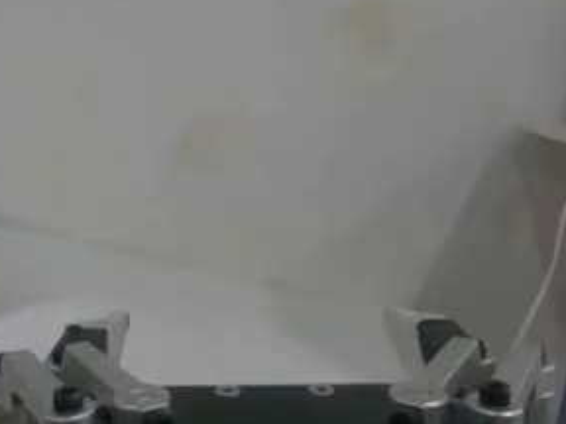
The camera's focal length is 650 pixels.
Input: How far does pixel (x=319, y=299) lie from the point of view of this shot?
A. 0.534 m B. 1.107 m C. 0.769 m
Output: C
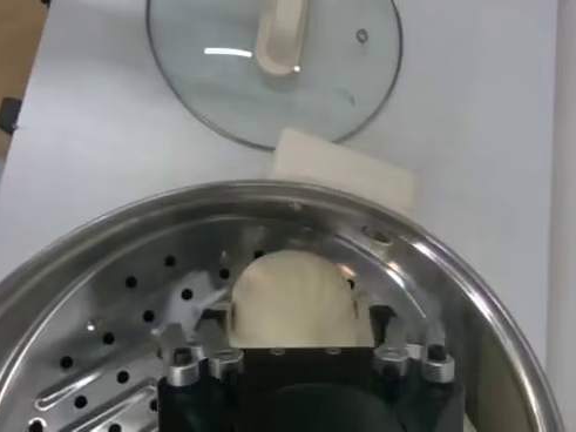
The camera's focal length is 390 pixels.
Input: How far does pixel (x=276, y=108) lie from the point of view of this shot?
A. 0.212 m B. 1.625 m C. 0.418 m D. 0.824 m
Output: C
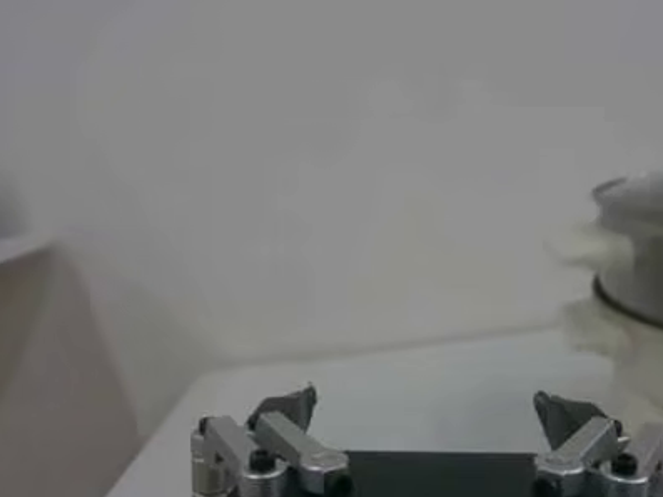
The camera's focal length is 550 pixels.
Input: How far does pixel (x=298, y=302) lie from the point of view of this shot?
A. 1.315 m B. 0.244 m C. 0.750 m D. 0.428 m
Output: C
